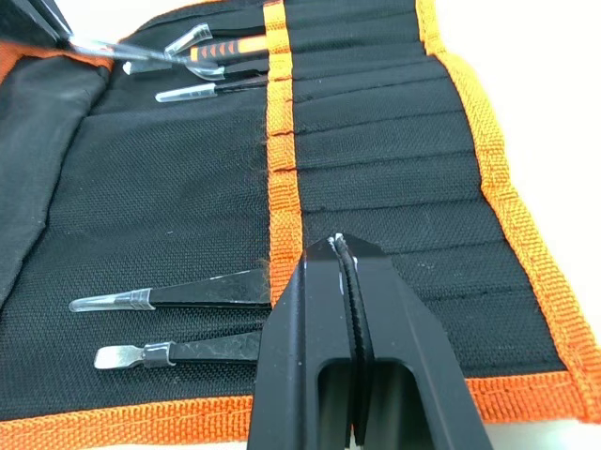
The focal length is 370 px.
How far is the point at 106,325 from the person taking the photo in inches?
4.10

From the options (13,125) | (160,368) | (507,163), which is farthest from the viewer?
(13,125)

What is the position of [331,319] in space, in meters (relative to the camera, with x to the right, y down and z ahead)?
(0.005, 0.017, 0.063)

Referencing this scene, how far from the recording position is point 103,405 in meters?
0.089

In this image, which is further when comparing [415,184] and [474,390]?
[415,184]

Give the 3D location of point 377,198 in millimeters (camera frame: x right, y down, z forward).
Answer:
(23, -7, 112)

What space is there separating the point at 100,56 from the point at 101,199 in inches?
3.38

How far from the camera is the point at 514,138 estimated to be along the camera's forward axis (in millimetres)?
123

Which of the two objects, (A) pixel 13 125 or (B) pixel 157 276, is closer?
(B) pixel 157 276

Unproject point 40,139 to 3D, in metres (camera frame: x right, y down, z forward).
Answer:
(-0.110, -0.035, 0.154)

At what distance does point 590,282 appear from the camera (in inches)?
3.68

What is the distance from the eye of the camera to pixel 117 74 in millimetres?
176

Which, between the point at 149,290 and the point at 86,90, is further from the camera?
the point at 86,90

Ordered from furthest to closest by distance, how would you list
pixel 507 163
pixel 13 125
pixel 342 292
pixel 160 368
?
pixel 13 125 > pixel 507 163 > pixel 160 368 > pixel 342 292

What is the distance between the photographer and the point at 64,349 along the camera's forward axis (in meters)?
0.102

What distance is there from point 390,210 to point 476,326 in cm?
3.9

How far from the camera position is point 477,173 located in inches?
4.50

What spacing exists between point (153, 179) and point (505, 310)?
0.118 m

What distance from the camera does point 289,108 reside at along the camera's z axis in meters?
0.142

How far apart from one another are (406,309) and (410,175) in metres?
0.058

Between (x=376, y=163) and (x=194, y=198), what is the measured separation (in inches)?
2.41

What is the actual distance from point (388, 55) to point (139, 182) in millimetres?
117

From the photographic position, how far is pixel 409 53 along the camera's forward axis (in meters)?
0.159
